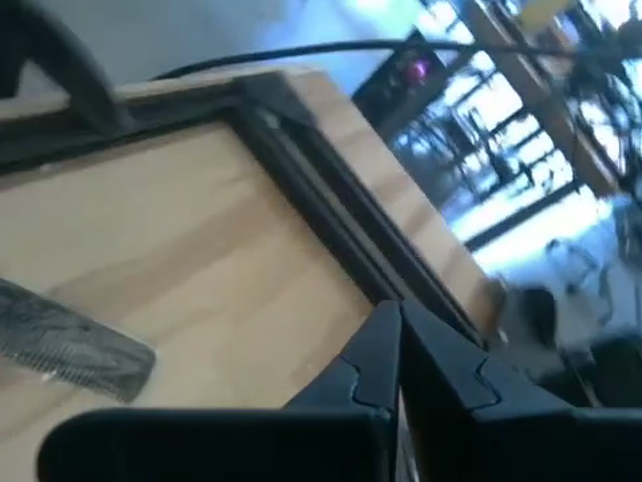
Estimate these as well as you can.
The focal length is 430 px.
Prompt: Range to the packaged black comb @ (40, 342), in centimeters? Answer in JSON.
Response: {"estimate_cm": 21}

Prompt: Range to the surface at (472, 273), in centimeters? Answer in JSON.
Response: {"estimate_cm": 48}

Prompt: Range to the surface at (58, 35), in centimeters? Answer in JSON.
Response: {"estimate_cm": 25}

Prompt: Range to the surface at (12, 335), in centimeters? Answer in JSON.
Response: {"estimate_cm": 21}

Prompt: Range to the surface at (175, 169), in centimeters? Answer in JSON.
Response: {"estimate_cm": 31}

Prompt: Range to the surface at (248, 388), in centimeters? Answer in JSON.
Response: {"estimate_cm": 26}

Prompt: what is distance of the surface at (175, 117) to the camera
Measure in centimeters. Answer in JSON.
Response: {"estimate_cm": 31}

